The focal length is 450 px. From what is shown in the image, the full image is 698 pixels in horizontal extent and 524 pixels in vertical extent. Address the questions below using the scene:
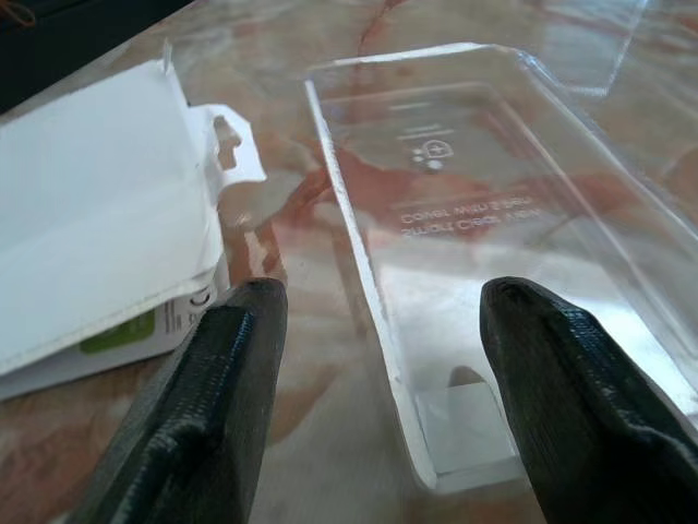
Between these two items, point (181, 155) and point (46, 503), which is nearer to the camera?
point (46, 503)

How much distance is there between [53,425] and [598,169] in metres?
0.206

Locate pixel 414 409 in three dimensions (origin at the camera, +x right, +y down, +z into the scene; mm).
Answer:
(16, 38, 111)

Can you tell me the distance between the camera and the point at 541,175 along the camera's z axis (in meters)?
0.177

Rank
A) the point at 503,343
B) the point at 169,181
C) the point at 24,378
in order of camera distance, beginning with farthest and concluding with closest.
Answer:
the point at 169,181, the point at 24,378, the point at 503,343

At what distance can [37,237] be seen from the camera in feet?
0.480

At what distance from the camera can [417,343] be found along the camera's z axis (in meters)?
0.124

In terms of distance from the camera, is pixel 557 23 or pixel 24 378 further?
pixel 557 23

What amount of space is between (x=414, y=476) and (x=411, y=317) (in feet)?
0.147

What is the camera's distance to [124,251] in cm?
13.2

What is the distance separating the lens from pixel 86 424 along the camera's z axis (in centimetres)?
11.4

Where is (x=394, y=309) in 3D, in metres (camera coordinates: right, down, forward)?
(0.013, 0.016, 0.133)

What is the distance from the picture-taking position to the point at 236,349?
0.068 meters

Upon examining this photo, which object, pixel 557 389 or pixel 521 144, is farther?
pixel 521 144

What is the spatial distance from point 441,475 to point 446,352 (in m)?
0.033

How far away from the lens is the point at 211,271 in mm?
125

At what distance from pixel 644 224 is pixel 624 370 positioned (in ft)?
0.387

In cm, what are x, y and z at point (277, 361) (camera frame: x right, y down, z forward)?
(-1.8, 2.5, 10.5)

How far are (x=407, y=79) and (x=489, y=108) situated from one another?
50mm

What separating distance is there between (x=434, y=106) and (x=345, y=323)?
135mm

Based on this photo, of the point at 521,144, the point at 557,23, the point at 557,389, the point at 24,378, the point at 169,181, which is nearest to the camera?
the point at 557,389

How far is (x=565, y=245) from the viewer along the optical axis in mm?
150

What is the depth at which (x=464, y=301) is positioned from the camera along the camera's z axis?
0.134 metres
